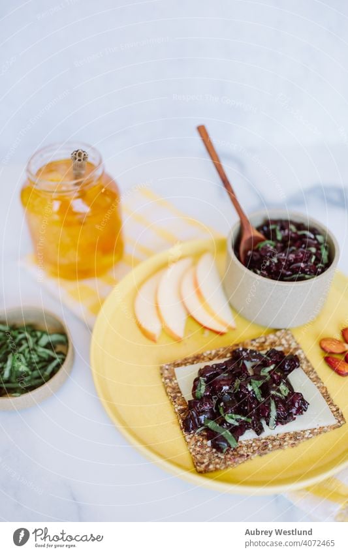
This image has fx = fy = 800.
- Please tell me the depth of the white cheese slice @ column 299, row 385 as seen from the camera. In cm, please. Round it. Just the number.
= 54
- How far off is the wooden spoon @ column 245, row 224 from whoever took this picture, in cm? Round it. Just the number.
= 59
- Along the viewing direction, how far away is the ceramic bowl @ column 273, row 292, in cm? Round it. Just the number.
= 55
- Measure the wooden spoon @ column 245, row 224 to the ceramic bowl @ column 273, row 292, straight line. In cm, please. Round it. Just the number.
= 6
